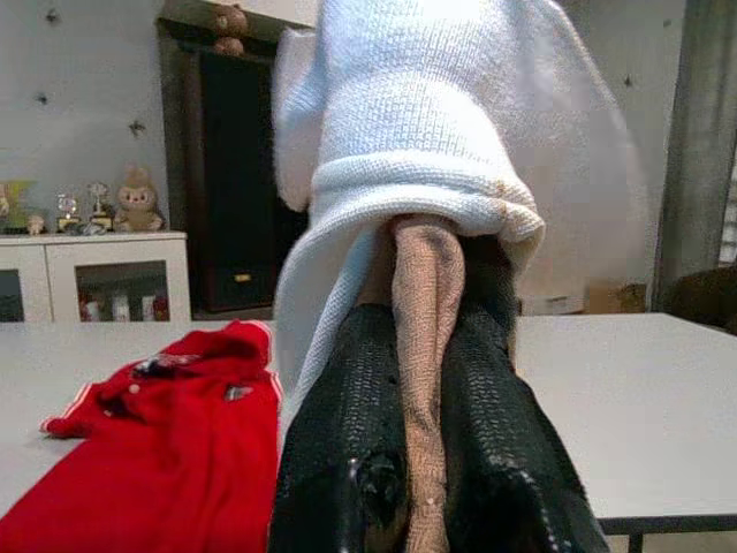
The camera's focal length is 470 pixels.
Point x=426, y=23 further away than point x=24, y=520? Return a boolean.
false
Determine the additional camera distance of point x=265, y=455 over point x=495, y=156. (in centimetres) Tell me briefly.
Depth difference is 29.4cm.
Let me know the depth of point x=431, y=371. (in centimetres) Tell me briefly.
Somewhere near 7.0cm.
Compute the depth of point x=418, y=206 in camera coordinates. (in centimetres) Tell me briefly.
Maybe 8.0cm.
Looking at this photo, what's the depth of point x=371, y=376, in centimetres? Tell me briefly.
6.4cm, roughly.
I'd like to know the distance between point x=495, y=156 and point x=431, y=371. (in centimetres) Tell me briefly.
Estimated: 4.7cm.
